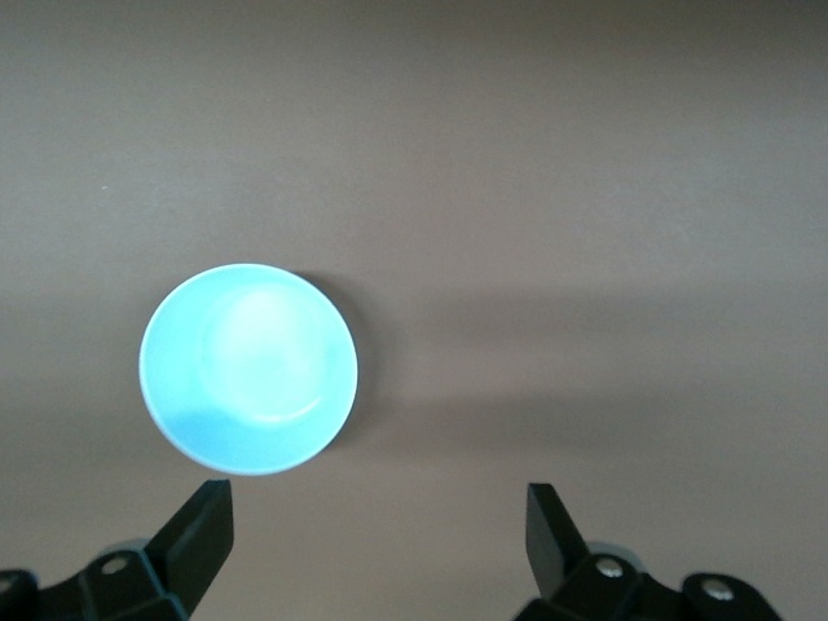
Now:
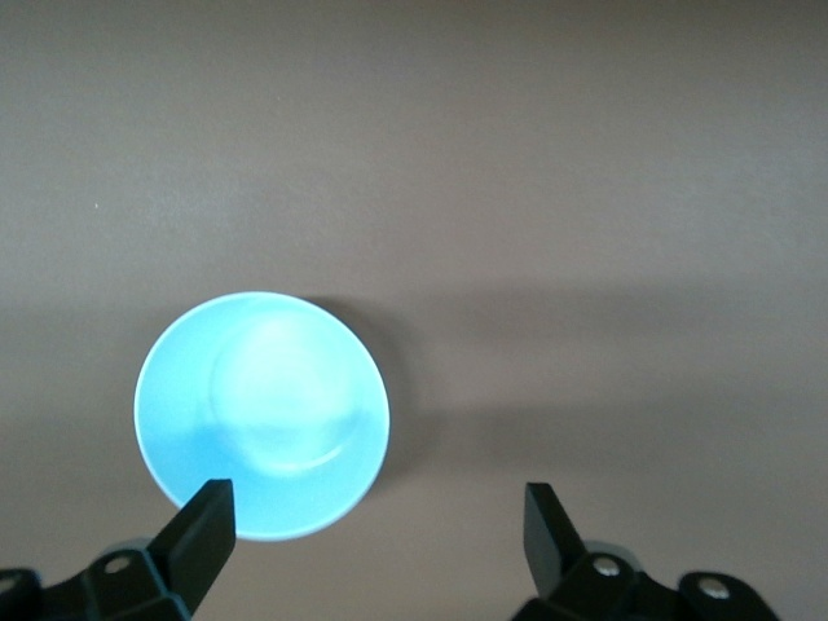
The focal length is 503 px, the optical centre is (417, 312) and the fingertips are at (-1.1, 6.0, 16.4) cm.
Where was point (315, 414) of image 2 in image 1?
[293, 374]
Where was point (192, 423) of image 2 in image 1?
[188, 381]
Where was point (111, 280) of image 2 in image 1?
[117, 253]
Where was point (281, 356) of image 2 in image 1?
[266, 322]
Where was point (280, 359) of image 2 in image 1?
[265, 324]
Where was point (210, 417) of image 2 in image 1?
[203, 375]
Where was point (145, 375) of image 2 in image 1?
[149, 336]
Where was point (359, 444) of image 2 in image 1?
[331, 400]
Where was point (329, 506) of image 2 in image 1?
[304, 450]
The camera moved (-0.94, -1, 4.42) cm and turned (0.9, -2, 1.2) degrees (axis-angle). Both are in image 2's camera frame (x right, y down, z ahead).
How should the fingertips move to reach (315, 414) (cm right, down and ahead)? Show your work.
In image 1: (293, 374)
Lens distortion: small
Corrected for the turn = (293, 374) rotated by (-0.9, 2, -1.2) degrees = (313, 384)
Parallax in y = 384 − 414 = -30 px
Pixels from centre = 384 − 312 = 72 px
Depth = (focal length × move down − pixels from centre × move ahead) / parallax = (503 × (-1) − 72 × 4.42) / (-30) = (-503 − 318.24) / (-30) = -821.24 / (-30) = 27.4 cm
Right of the camera = (x − centre x) × depth / focal length = (315 − 417) × 27.4 / 503 = -5.6 cm
Down from the camera = (y − centre y) × depth / focal length = (414 − 312) × 27.4 / 503 = 5.6 cm
Offset = (right, down, depth) − fingertips = (-5.6, 5.6, 27.4) − (-1.1, 6.0, 16.4) = (-4.5, -0.4, 11.0) cm
Between the fingers? no
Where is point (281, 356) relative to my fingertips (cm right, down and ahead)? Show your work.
In image 1: (266, 322)
Lens distortion: small
Corrected for the turn = (266, 322) rotated by (-0.9, 2, -1.2) degrees = (285, 333)
Parallax in y = 333 − 356 = -23 px
Pixels from centre = 333 − 312 = 21 px
Depth = (focal length × move down − pixels from centre × move ahead) / parallax = (503 × (-1) − 21 × 4.42) / (-23) = (-503 − 92.82) / (-23) = -595.82 / (-23) = 25.9 cm
Right of the camera = (x − centre x) × depth / focal length = (281 − 417) × 25.9 / 503 = -7.0 cm
Down from the camera = (y − centre y) × depth / focal length = (356 − 312) × 25.9 / 503 = 2.3 cm
Offset = (right, down, depth) − fingertips = (-7.0, 2.3, 25.9) − (-1.1, 6.0, 16.4) = (-5.9, -3.7, 9.5) cm
Between the fingers? no
